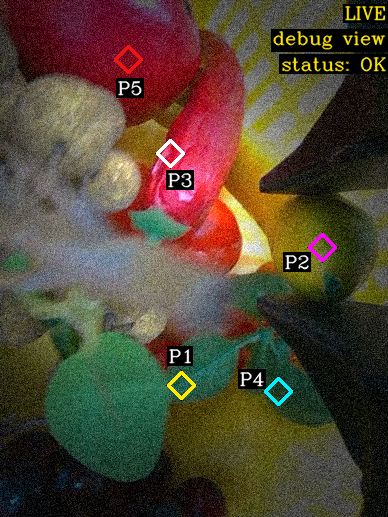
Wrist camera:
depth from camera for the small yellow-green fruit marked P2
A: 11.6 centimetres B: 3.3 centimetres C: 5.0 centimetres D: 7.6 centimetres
A: 11.6 centimetres
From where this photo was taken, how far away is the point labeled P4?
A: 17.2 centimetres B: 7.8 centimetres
A: 17.2 centimetres
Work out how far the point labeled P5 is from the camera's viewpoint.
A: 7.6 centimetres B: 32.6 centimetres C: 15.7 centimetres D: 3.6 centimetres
C: 15.7 centimetres
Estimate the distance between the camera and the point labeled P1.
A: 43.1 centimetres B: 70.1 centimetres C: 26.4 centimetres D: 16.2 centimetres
D: 16.2 centimetres
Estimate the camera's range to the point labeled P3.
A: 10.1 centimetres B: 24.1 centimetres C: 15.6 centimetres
C: 15.6 centimetres
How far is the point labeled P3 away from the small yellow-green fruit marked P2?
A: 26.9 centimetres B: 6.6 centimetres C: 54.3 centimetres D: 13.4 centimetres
B: 6.6 centimetres
